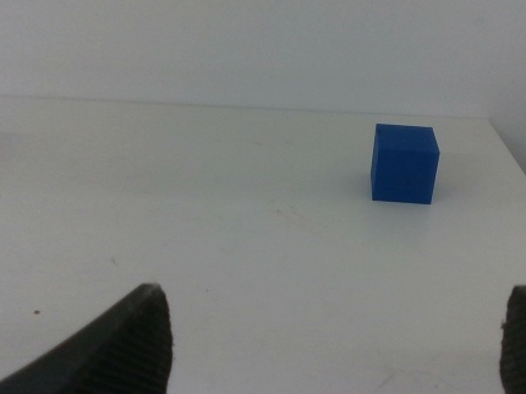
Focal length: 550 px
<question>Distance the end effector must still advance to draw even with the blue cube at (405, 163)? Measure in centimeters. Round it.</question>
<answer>33 centimeters</answer>
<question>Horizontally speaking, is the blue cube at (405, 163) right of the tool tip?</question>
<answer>yes</answer>
